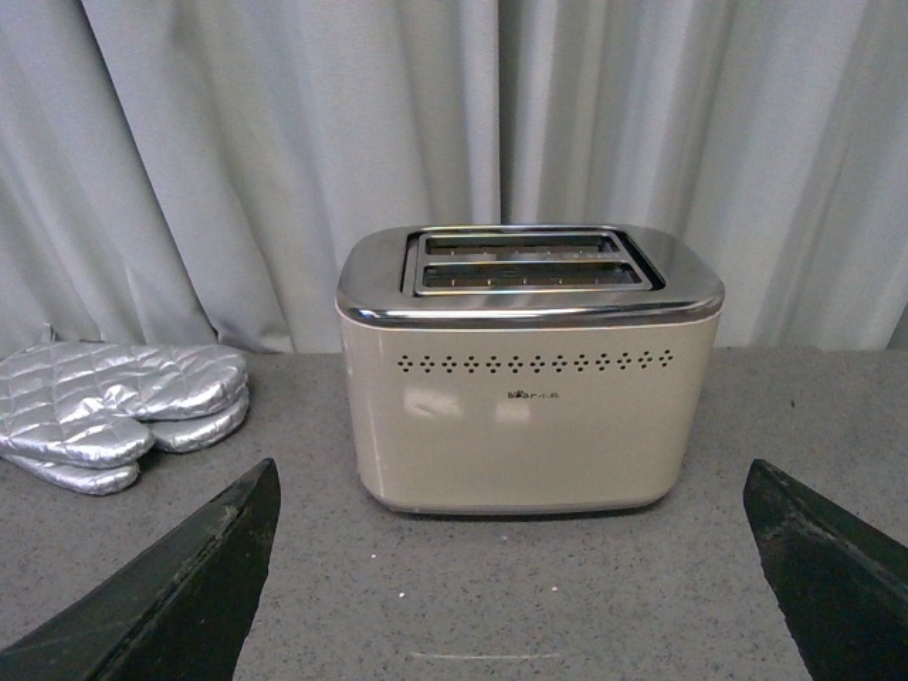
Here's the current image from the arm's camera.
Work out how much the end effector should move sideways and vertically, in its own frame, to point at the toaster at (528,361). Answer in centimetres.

It's 3.6 centimetres to the right and 11.0 centimetres down in the gripper's frame.

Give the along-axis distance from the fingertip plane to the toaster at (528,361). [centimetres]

21.8 centimetres ahead.

